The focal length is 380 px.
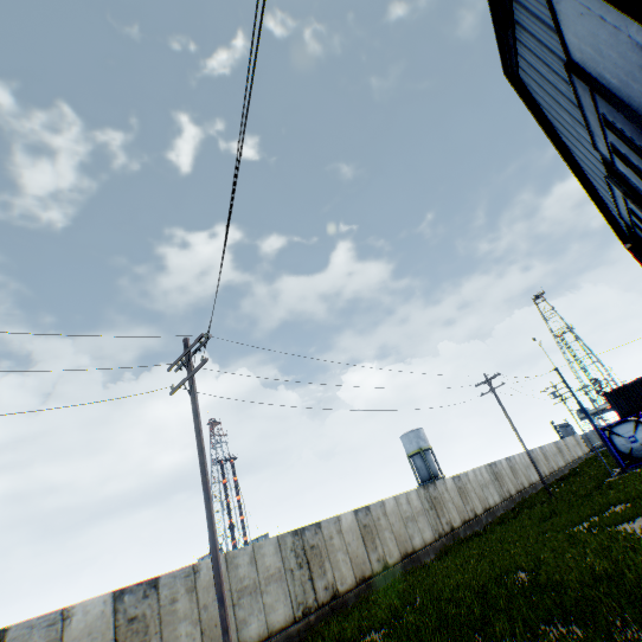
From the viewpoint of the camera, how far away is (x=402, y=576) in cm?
1803

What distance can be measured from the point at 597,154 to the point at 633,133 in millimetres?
6130

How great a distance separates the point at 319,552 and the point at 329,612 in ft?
6.89

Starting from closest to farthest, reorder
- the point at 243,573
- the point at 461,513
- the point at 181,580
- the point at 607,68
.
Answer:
the point at 607,68
the point at 181,580
the point at 243,573
the point at 461,513

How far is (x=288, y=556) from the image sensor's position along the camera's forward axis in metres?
16.0

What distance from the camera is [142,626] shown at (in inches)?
469

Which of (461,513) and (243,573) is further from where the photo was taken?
(461,513)

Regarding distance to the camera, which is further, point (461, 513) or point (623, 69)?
point (461, 513)

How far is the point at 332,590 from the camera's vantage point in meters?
16.5

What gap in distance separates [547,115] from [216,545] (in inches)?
826

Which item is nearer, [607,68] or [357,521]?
[607,68]

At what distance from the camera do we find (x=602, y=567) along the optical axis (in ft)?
28.6

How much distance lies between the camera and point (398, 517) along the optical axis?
21.4 m

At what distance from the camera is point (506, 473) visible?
3344 cm

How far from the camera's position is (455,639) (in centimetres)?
836

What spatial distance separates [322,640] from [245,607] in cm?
287

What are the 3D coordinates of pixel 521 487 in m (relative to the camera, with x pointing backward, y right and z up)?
(-33.94, 18.34, -14.97)

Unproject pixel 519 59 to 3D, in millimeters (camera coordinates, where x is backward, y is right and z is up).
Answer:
(-13818, 7768, 10185)

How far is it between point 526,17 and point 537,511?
23.8 metres

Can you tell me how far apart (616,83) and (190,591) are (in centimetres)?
1865

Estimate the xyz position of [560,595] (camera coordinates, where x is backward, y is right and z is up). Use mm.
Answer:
(-8369, 5362, -6058)

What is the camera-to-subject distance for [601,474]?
28.2 m

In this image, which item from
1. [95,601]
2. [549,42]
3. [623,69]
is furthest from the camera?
[95,601]
